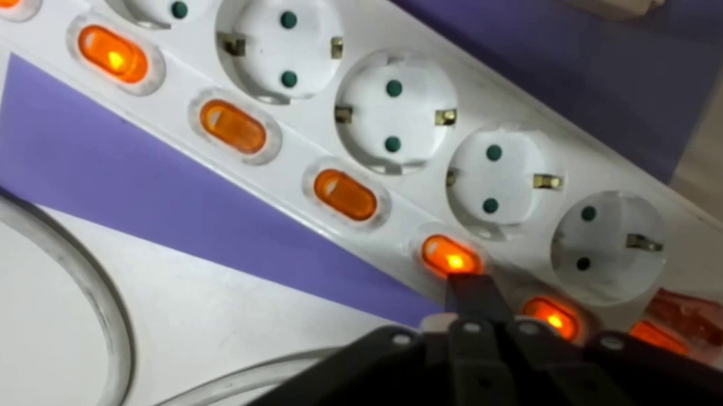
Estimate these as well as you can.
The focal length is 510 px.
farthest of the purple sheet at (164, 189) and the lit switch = purple sheet
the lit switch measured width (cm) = 1
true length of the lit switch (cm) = 2
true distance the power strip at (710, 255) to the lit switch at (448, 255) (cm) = 9
